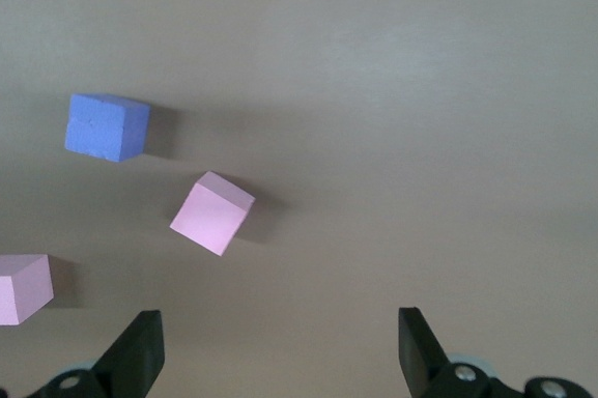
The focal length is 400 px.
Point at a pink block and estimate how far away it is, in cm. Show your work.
Position in the image: (11, 284)
Edges: (13, 255), (13, 324)
Size in pixels = 324 - 255 = 69 px
True size ≈ 8.2 cm
Depth = focal length * true size / size in pixels = 400 * 8.2 / 69 = 47.5 cm
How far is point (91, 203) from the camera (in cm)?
48.2
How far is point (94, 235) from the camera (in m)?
0.491
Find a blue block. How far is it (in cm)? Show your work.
Position in the image: (106, 129)
Edges: (69, 120), (145, 134)
Size in pixels = sqrt((145 - 69)^2 + (134 - 120)^2) = 77 px
True size ≈ 7.7 cm
Depth = focal length * true size / size in pixels = 400 * 7.7 / 77 = 40.0 cm
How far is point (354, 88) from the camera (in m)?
0.444
